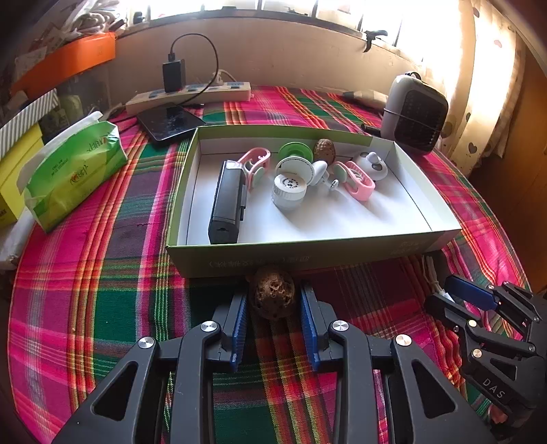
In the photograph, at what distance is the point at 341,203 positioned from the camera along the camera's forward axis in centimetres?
18.6

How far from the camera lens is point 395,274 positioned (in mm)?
147

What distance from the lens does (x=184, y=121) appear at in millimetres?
247

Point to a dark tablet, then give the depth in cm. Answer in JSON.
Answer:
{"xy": [171, 121], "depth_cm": 24.8}

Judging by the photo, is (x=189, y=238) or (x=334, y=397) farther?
(x=189, y=238)

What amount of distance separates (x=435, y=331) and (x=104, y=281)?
256mm

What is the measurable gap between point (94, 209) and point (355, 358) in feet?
0.77

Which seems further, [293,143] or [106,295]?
[293,143]

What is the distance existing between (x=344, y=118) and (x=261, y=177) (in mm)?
271

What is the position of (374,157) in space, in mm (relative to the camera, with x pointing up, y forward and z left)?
(82, 202, -111)

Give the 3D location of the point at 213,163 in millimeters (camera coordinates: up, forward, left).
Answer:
(70, 200, 61)

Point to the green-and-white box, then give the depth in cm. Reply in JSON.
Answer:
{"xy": [308, 260], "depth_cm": 12.5}

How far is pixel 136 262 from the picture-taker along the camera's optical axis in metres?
0.13

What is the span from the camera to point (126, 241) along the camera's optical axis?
13.8 centimetres

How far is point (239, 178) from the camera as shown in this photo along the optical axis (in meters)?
0.15

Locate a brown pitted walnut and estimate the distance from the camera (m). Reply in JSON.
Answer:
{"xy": [272, 294], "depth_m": 0.103}

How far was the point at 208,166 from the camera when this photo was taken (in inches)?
7.76

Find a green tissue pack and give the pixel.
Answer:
(72, 171)

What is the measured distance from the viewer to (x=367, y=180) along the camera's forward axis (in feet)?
0.63

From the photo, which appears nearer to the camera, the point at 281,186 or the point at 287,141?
the point at 281,186

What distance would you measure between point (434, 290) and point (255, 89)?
19.52 inches

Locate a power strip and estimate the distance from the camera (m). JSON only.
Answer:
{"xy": [191, 92], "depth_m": 0.305}
